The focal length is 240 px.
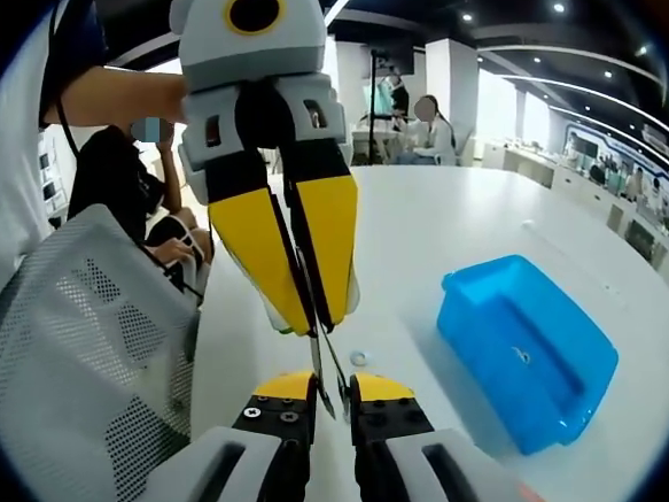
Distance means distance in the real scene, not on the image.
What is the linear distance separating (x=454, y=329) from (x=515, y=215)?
1.390ft

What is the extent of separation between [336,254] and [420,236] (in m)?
0.301

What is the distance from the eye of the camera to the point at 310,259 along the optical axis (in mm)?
74

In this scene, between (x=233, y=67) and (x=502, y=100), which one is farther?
(x=502, y=100)

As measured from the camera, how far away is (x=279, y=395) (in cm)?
7.7

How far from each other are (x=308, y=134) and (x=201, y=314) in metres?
0.214

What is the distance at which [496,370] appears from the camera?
0.419 feet

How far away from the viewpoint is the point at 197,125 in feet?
0.277

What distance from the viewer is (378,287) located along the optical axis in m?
0.252

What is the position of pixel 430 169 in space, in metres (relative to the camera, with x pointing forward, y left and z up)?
(0.721, -0.313, 0.270)

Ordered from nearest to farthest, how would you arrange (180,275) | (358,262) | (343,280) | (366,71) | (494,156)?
1. (343,280)
2. (358,262)
3. (180,275)
4. (366,71)
5. (494,156)

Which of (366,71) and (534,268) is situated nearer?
(534,268)

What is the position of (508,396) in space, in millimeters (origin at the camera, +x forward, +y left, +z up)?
(113, -121, -99)

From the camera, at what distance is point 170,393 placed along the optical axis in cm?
14.5

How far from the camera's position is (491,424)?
0.375ft

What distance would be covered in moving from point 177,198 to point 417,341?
932 mm

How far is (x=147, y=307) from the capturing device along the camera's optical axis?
0.559ft

